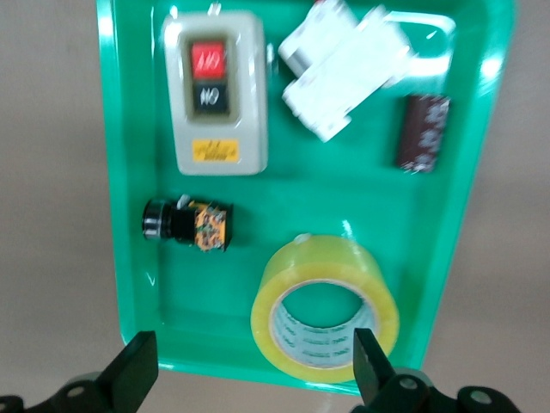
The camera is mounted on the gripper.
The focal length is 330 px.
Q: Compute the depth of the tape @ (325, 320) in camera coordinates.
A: About 31.0 centimeters
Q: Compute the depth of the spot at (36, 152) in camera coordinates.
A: About 28.3 centimeters
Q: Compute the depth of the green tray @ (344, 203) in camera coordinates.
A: About 27.2 centimeters
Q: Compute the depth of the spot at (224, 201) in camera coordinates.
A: About 28.0 centimeters
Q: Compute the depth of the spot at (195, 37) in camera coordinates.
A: About 19.5 centimeters
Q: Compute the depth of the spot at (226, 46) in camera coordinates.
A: About 19.5 centimeters
